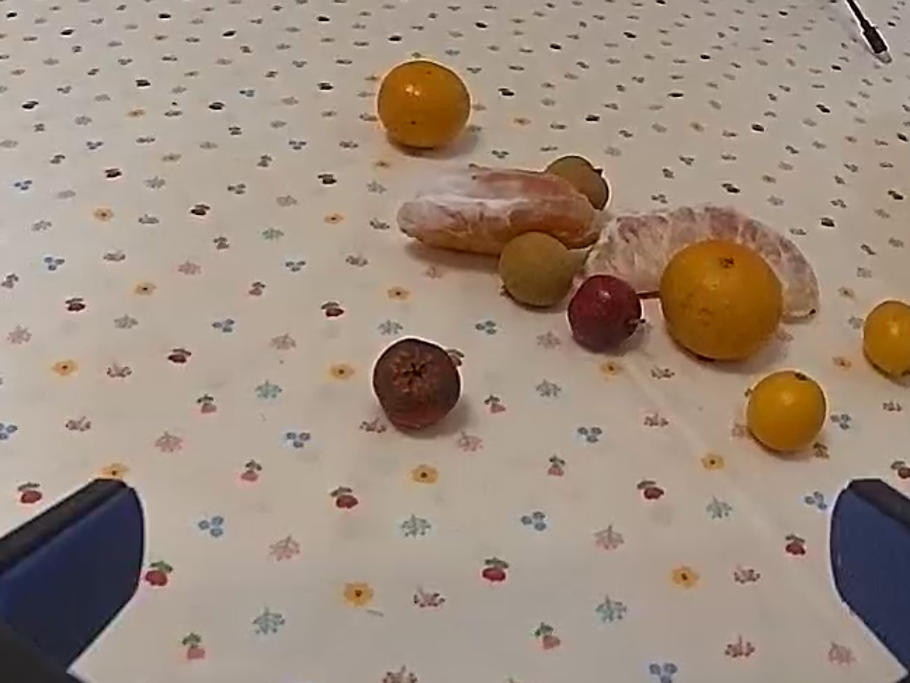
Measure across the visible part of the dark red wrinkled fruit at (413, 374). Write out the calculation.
Actual span ≈ 2.6 cm
Edges: (397, 342), (437, 422)
Span in pixels = √((437 − 397)² + (422 − 342)²) = 89 px
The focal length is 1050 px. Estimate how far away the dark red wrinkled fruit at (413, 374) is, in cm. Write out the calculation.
Depth = focal length × actual span ÷ span in pixels = 1050 × 2.6 ÷ 89 = 30.7 cm
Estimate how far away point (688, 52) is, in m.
0.585
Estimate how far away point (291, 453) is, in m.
0.293
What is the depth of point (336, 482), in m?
0.287
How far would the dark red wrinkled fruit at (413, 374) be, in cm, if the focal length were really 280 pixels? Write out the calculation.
Depth = focal length × actual span ÷ span in pixels = 280 × 2.6 ÷ 89 = 8.2 cm
